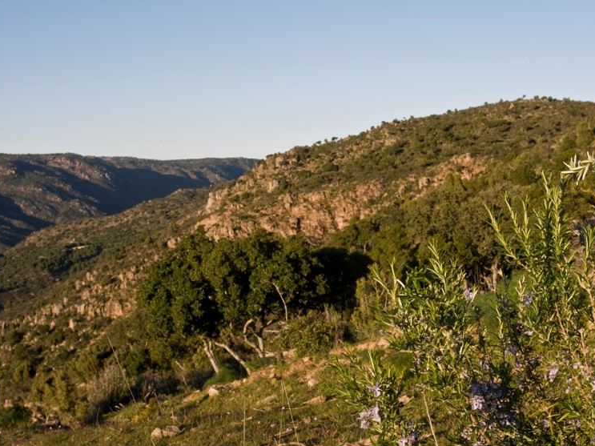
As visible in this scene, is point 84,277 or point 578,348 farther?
point 84,277

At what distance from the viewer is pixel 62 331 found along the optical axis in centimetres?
5331

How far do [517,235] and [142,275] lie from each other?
5498 centimetres

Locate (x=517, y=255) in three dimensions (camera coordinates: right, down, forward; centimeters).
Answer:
(114, 17, 272)

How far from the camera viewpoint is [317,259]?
23.5 meters

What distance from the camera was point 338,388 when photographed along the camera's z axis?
2.74m

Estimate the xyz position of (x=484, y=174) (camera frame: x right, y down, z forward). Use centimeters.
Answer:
(1538, -396, 4340)

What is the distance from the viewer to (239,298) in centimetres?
2020

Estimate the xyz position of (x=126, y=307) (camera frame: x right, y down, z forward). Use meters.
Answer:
(-16.29, 8.04, 52.05)

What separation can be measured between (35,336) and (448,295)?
6060 centimetres

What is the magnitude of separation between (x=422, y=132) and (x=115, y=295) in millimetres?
43238

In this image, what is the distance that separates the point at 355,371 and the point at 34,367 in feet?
153

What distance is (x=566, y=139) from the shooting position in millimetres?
42856

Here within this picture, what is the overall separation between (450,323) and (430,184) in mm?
48521

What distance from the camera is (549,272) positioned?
267 cm

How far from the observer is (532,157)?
40820 mm

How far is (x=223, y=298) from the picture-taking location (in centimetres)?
2000

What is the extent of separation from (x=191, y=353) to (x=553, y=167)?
2069cm

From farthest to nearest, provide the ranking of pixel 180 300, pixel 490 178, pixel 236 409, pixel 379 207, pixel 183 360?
pixel 379 207 > pixel 490 178 > pixel 183 360 > pixel 180 300 > pixel 236 409

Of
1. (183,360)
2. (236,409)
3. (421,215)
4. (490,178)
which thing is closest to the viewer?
(236,409)

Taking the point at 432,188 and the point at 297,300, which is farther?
the point at 432,188

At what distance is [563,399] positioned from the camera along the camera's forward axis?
2.62 metres

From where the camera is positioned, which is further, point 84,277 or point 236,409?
point 84,277
